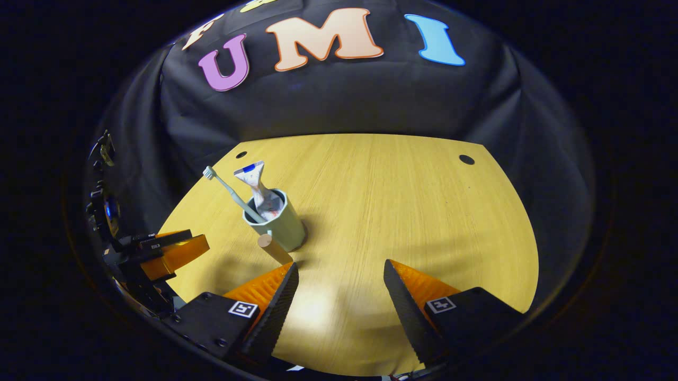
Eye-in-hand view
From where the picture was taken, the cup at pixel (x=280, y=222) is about 214 millimeters away.
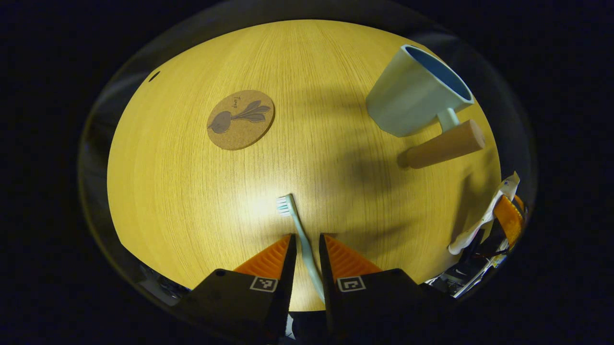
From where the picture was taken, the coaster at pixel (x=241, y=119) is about 151 millimeters away.
